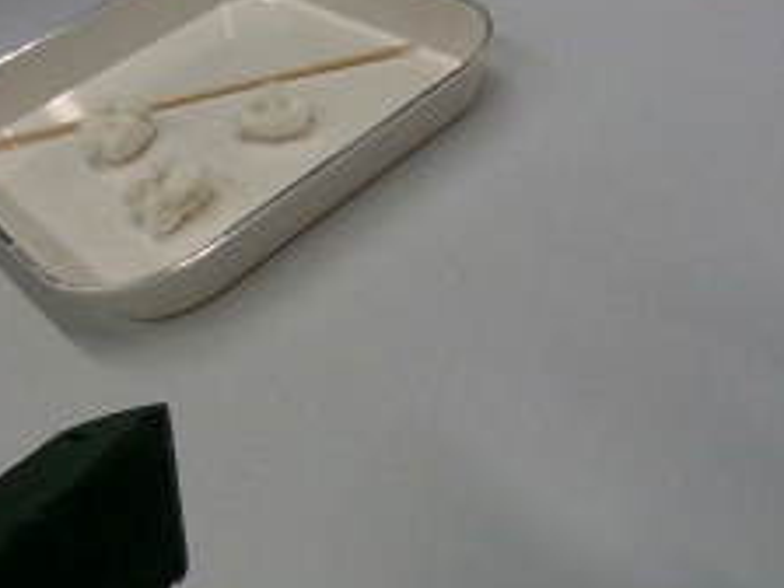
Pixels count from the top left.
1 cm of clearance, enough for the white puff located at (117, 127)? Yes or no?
No
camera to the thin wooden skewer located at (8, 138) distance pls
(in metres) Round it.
The depth is 0.26 m.
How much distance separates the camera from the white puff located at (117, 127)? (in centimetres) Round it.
I'd estimate 23 cm.
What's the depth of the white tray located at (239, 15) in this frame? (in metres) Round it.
I'd estimate 0.29 m.
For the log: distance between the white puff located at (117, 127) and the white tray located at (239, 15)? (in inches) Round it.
Estimated: 4 in.
